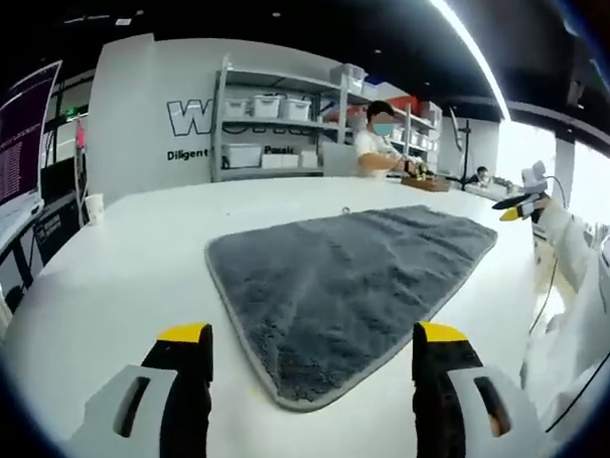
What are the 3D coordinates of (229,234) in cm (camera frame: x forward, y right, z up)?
(38.1, -14.2, -0.9)

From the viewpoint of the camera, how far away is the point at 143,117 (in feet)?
5.601

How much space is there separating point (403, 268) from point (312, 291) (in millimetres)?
140

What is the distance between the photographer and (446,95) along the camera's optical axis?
138.69 inches

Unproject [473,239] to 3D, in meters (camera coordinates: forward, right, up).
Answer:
(0.402, 0.412, -0.023)

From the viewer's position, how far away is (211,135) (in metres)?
2.295

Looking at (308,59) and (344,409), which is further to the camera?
(308,59)

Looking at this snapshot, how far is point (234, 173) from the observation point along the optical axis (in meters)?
2.188

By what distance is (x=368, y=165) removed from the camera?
57.11 inches

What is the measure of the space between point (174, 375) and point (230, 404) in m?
0.075

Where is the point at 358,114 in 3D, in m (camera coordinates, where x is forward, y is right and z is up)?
(3.113, 0.886, 1.916)

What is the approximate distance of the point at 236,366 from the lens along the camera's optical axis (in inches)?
5.44

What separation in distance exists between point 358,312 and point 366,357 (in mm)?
59

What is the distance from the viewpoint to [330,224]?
0.445m

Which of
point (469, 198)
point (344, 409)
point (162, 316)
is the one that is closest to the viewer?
point (344, 409)

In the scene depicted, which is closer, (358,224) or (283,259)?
(283,259)

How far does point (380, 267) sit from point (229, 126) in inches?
106.60

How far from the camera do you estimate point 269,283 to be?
24.3 centimetres

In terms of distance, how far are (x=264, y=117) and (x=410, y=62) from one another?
2.919 metres

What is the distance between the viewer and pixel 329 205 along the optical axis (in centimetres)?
63.1

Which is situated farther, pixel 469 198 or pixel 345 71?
pixel 345 71

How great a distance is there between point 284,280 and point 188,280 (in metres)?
0.126

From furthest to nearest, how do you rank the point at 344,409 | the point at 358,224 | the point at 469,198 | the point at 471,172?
1. the point at 471,172
2. the point at 469,198
3. the point at 358,224
4. the point at 344,409
